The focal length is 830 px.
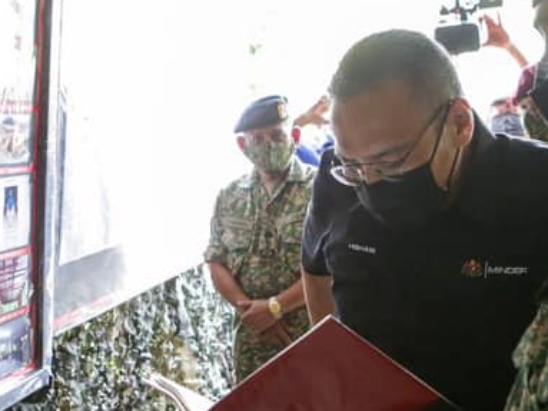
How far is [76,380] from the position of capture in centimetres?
276

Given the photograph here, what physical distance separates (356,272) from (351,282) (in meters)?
0.03

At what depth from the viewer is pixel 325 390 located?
102cm

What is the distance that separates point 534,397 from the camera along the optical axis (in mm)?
905

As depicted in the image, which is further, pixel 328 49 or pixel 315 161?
pixel 328 49

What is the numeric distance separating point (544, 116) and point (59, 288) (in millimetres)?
1799

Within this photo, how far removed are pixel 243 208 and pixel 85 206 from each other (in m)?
0.87

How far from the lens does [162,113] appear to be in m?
3.55

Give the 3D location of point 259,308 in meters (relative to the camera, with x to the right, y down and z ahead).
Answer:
(-0.06, 0.41, 3.26)

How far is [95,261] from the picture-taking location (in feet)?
9.32

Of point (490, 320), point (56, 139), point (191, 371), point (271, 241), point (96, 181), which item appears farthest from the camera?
point (191, 371)

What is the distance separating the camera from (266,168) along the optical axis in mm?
3412

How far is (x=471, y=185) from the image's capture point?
1.66m

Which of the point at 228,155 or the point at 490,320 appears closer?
the point at 490,320

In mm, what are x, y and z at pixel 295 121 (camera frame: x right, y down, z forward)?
(101, -432, 4400)

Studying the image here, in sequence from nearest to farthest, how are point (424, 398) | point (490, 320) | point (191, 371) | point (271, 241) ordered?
point (424, 398)
point (490, 320)
point (271, 241)
point (191, 371)

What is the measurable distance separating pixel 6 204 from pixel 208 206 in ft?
7.33

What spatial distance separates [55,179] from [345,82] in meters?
1.04

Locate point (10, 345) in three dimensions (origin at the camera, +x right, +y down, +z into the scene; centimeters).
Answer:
(-70, 37, 212)

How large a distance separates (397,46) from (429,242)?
38 cm

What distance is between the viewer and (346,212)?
189 centimetres

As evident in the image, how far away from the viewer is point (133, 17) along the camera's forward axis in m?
3.12

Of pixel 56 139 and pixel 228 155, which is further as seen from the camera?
pixel 228 155
